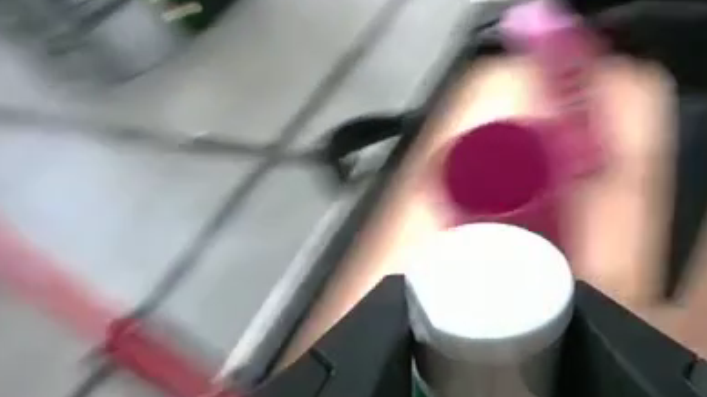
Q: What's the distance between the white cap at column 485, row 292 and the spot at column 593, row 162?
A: 0.39 m
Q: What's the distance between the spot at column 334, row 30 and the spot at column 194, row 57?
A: 0.82 m
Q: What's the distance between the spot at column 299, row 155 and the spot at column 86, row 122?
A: 1.48 m
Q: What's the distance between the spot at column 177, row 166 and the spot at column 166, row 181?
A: 0.08 m
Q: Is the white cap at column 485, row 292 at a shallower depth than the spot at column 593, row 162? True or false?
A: true
